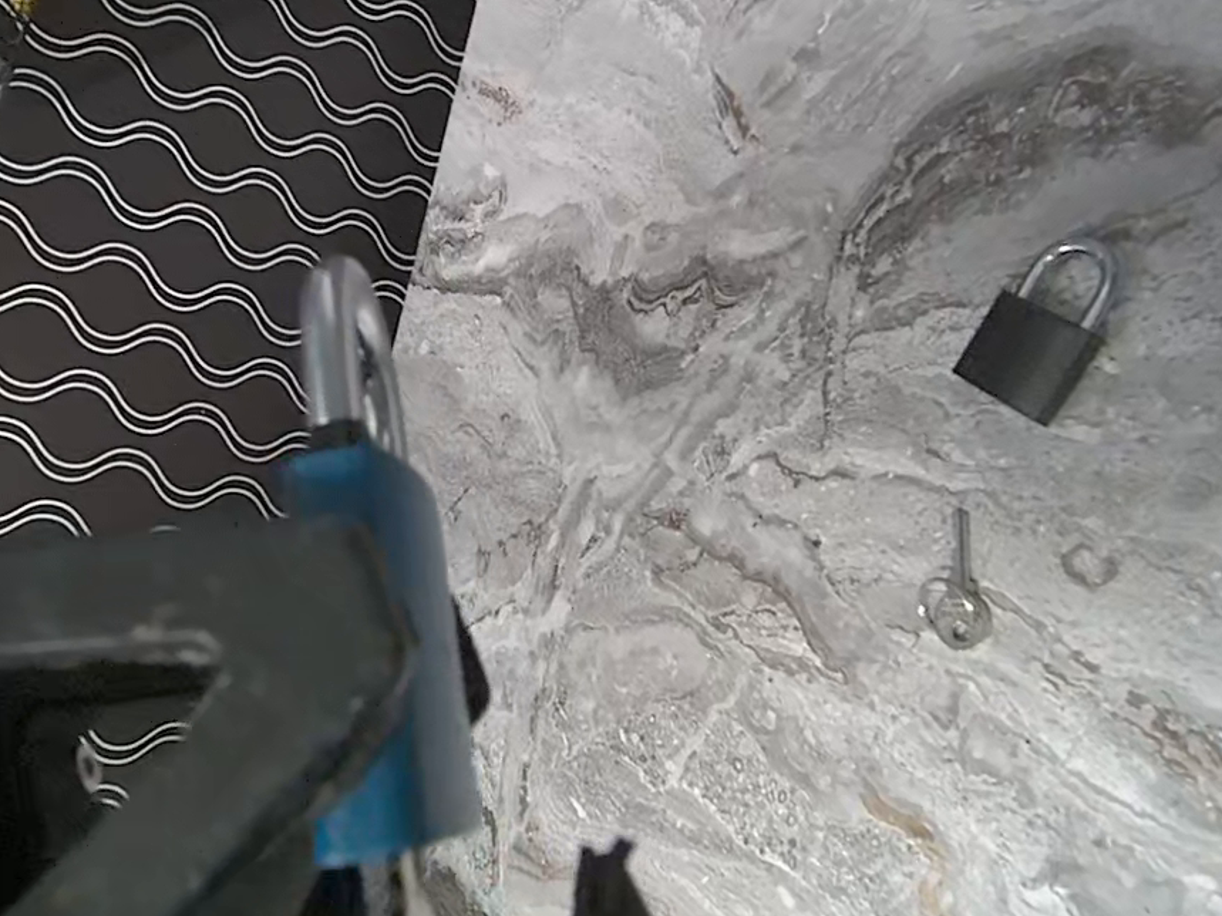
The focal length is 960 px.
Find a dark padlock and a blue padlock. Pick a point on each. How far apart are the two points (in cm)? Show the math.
Dark padlock: at (1033, 352), depth ≈ 28.0 cm
Blue padlock: at (407, 808), depth ≈ 8.3 cm
Difference in the image plane ≈ 17.6 cm
Depth difference = 28.0 - 8.3 = 19.7 cm
Total distance = √(difference in the image plane² + depth difference²) = √(17.6² + 19.7²) = 26.4 cm
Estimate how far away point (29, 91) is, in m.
0.613
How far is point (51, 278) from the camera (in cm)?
62.0
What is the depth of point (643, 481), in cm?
42.4
